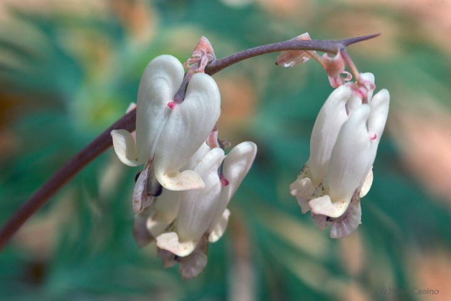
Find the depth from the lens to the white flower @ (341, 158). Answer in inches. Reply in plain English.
Around 2.8 inches.
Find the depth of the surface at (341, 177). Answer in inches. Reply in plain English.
Around 2.9 inches.
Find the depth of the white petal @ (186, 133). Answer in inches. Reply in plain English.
Around 2.9 inches.
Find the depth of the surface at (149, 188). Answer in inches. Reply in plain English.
Around 3.0 inches.
